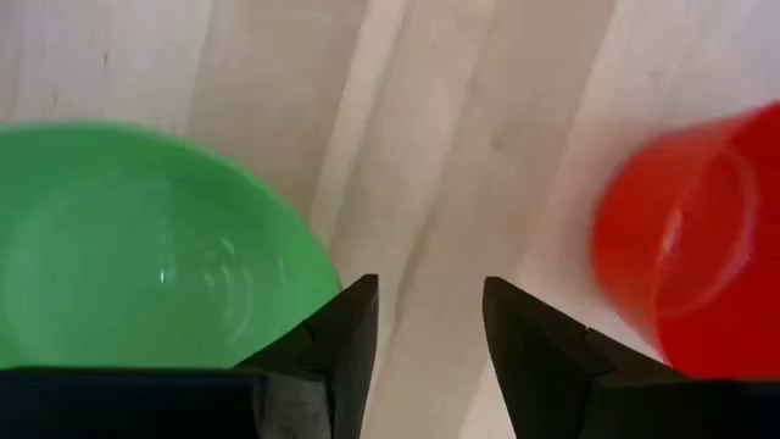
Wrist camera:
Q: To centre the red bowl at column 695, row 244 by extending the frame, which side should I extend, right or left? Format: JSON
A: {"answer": "right"}
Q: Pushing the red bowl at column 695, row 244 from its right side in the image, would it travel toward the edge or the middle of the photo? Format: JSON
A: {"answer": "the middle"}
